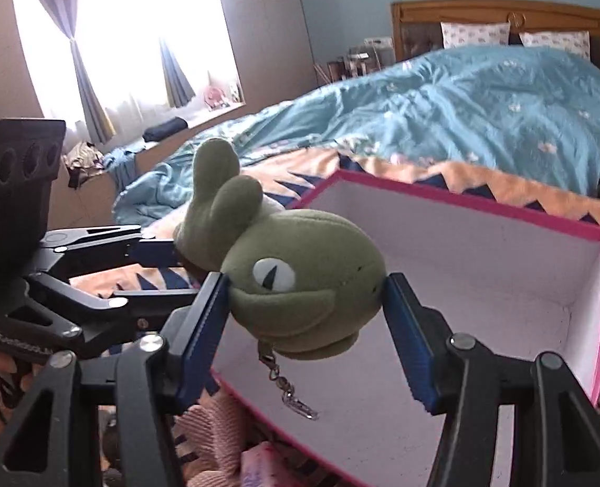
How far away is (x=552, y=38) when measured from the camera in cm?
101.2

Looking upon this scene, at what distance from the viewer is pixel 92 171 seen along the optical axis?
173.7cm

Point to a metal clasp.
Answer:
(295, 404)

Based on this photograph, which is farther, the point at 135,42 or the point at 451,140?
the point at 135,42

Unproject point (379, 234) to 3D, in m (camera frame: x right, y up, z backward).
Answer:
(0.091, 0.010, -0.364)

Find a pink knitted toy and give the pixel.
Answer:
[218,467]

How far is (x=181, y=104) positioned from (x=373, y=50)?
151.4 centimetres

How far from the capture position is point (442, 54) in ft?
4.449

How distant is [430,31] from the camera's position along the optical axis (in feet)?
5.223

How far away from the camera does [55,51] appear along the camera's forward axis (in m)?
1.405

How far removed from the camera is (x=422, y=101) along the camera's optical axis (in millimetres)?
1023

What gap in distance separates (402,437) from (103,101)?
2.452 meters

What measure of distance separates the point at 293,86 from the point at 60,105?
6.163 ft

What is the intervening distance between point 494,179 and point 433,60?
133.8cm

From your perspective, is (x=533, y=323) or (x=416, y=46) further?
(x=416, y=46)

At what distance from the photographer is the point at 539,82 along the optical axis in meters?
0.938

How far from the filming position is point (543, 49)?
100.8cm

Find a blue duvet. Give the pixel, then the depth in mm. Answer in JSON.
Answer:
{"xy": [475, 110], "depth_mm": 870}

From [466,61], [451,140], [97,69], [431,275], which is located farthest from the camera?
[97,69]

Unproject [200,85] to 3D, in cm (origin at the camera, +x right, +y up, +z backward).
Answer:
(-78.5, 120.5, -222.1)
